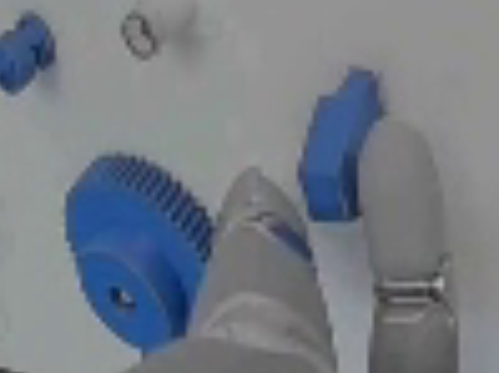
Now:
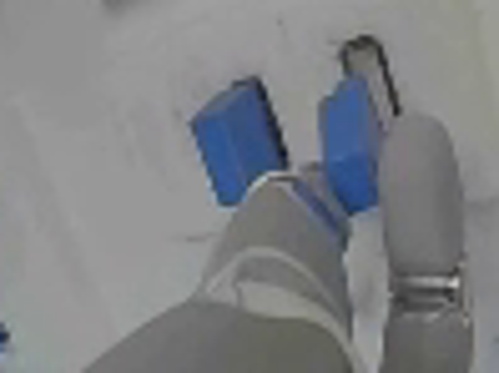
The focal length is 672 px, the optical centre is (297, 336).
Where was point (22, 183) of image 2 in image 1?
out of view
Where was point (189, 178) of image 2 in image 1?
out of view
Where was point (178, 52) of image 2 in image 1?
out of view
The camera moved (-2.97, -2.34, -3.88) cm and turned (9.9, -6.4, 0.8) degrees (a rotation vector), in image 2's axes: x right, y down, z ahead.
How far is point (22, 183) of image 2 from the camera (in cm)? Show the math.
In image 1: out of view, so can't triangulate
Estimated depth ≈ 24.5 cm
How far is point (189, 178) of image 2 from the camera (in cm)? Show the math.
In image 1: out of view, so can't triangulate
Estimated depth ≈ 20.1 cm
